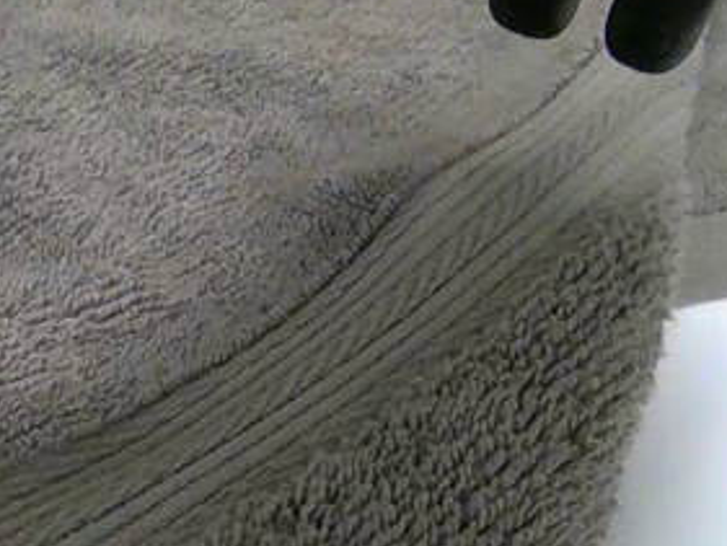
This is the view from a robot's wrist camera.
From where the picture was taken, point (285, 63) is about 24 cm away.
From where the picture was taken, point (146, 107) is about 21 cm away.
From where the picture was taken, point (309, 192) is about 20 cm away.
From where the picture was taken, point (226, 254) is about 18 cm away.
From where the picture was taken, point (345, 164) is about 21 cm away.
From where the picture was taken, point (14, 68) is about 21 cm away.
